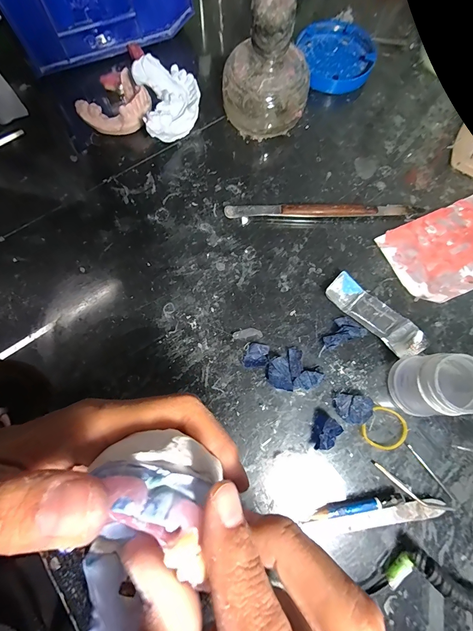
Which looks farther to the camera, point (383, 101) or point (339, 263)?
point (383, 101)

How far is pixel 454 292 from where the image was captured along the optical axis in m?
0.253

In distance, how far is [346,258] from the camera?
26.7 cm

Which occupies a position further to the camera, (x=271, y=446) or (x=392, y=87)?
(x=392, y=87)

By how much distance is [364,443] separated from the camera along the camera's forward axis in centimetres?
23.1

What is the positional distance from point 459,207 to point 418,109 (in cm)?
11.8

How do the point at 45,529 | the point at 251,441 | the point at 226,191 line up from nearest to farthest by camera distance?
1. the point at 45,529
2. the point at 251,441
3. the point at 226,191

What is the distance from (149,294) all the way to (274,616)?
0.711ft

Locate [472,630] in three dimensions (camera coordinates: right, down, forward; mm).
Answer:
(154, 205, 201)

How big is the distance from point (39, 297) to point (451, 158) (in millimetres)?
389

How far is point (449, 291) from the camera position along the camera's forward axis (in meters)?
0.254

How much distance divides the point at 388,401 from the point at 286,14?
28.4 cm

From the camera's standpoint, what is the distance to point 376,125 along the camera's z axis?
0.303m

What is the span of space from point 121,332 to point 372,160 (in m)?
0.277

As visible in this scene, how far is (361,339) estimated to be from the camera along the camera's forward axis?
0.247 metres

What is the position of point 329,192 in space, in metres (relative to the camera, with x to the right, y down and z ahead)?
(0.085, -0.112, 0.282)

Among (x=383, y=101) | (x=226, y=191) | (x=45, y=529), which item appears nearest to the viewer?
(x=45, y=529)

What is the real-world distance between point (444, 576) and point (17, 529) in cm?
24.0

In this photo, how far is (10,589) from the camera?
0.192 metres

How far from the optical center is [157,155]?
29.1cm

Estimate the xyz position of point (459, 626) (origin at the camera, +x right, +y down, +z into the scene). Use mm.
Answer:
(146, 203, 202)

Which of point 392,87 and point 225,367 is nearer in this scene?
point 225,367

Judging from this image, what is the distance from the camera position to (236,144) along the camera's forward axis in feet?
0.962
